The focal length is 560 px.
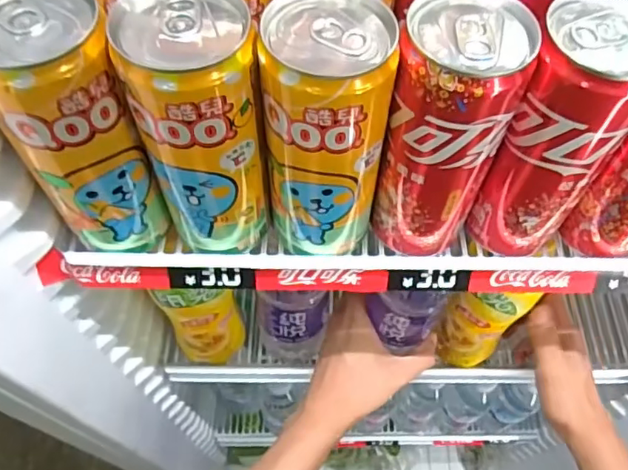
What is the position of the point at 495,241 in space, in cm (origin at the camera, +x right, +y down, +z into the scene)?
(10.8, 0.4, 32.7)

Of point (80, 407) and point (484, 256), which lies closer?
point (484, 256)

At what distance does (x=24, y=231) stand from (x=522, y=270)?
280 millimetres

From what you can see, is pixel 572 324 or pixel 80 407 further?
pixel 572 324

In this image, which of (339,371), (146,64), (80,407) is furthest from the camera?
(339,371)

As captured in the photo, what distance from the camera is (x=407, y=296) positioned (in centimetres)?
43.9

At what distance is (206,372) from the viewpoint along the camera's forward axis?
55.5 cm

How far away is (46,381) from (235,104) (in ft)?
0.755

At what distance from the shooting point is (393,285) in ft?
1.086

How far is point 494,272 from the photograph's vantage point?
0.330 metres

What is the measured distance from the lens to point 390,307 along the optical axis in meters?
0.443

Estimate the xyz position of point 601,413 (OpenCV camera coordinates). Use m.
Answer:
(0.247, 0.154, 0.469)

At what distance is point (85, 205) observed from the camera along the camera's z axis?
27.3 centimetres

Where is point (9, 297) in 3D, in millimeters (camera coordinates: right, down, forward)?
(-155, 32, 297)

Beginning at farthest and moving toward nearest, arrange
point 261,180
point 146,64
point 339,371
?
point 339,371 → point 261,180 → point 146,64

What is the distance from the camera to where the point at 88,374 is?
416 mm

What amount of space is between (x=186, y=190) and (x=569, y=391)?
14.28 inches

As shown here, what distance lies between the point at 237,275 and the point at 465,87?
17.7 cm

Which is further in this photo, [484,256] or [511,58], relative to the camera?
[484,256]

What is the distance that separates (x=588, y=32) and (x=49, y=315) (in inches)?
12.76

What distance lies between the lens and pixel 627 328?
58.3 cm

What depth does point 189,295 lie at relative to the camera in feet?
1.348

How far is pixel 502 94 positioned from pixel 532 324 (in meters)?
0.284
